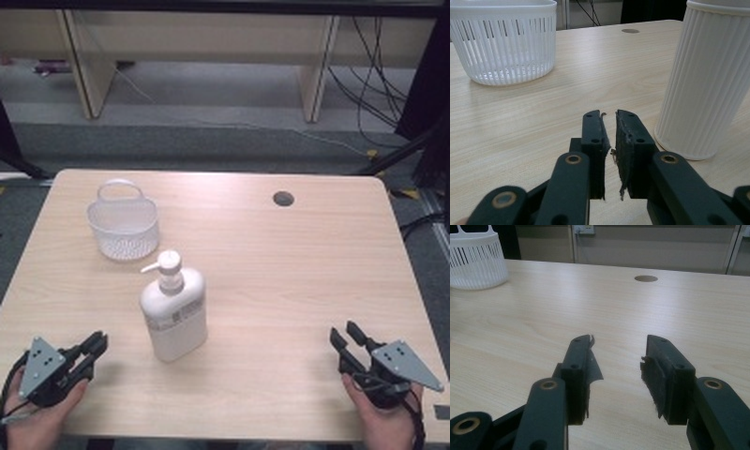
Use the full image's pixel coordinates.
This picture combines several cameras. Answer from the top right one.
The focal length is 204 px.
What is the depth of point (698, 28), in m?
0.132
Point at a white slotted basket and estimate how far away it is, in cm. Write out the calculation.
Position in the image: (499, 40)
Opposite edges: (453, 42), (555, 42)
Size in the image = 555 - 453 = 102 px
Real size ≈ 12.5 cm
Depth = focal length · real size / size in the image = 204 · 12.5 / 102 = 25.0 cm
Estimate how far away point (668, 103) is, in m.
0.175
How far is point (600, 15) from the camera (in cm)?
173.6
